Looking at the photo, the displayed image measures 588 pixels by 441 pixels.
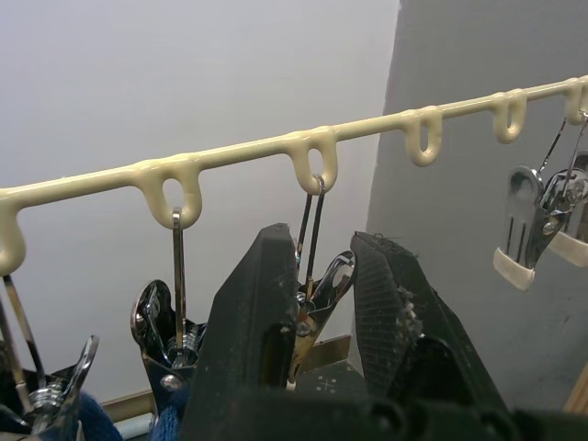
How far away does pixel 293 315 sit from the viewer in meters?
0.066

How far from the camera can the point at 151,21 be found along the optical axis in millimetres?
580

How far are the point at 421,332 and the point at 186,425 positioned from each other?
0.041 metres

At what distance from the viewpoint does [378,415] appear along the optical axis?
47mm

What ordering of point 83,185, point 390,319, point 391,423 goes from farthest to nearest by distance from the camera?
point 83,185
point 390,319
point 391,423

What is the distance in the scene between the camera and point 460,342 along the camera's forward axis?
0.065m

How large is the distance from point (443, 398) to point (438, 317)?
0.55 inches

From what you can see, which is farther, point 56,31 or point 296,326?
point 56,31

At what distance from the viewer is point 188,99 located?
65.5 cm

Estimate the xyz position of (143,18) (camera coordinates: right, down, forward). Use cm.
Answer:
(-24.2, -32.1, 57.2)

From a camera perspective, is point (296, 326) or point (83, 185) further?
point (83, 185)

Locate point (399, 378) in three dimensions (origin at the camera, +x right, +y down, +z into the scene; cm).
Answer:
(1.9, 2.9, 6.6)

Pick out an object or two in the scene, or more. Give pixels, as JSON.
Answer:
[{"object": "silver clip", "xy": [318, 299]}]

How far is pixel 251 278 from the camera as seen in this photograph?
2.90 inches

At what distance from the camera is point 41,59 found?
1.791ft

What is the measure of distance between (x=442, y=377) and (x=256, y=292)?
1.43 inches

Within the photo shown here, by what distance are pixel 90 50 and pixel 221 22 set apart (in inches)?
8.65

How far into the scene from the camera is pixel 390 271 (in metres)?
0.076
